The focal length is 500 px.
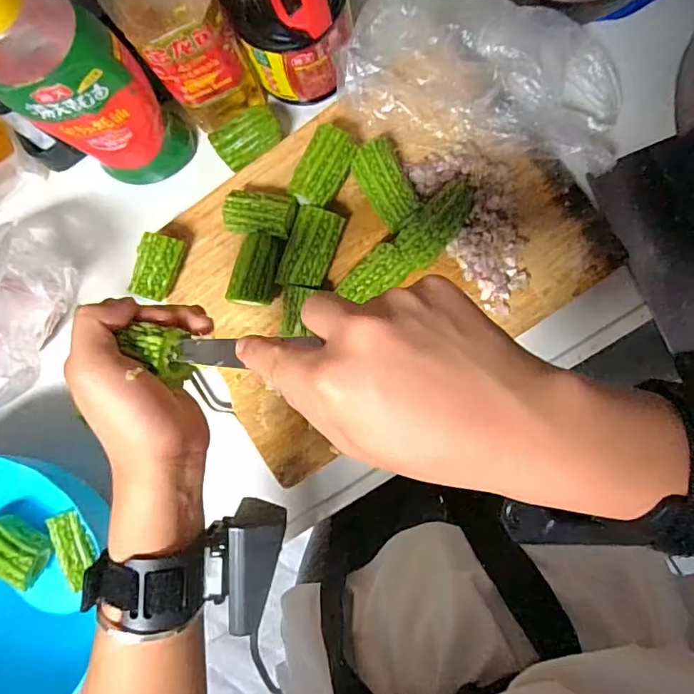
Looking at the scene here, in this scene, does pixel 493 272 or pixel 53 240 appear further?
pixel 53 240

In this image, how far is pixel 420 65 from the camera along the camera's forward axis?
45.3 centimetres

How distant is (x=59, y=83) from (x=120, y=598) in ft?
1.112

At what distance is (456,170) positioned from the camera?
44.0cm

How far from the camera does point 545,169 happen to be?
0.447 meters

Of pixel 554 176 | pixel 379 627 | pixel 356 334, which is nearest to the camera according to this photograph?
pixel 356 334

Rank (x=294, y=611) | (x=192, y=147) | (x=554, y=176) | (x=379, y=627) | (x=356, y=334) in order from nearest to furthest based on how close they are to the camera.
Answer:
(x=356, y=334), (x=379, y=627), (x=294, y=611), (x=554, y=176), (x=192, y=147)

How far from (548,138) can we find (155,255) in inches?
14.13

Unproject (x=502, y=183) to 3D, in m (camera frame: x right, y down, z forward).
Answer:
(0.135, -0.142, 0.435)

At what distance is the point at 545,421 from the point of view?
0.581 ft

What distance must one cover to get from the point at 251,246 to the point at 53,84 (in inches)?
7.12

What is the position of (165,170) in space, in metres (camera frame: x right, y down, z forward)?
(-0.182, -0.178, 0.500)

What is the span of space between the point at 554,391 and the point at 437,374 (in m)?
0.043

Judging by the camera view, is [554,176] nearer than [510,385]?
No

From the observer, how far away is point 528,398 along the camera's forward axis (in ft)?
0.583

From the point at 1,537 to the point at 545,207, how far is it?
57.8cm

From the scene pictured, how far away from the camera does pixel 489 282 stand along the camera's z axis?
0.442 m

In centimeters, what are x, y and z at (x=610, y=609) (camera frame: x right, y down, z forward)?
(16.5, 16.4, 31.9)

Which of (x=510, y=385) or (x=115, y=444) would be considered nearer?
(x=510, y=385)

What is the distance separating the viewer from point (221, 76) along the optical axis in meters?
0.418

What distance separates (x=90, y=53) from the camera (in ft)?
1.145

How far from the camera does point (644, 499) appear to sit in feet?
0.594

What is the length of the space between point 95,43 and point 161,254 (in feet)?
0.547
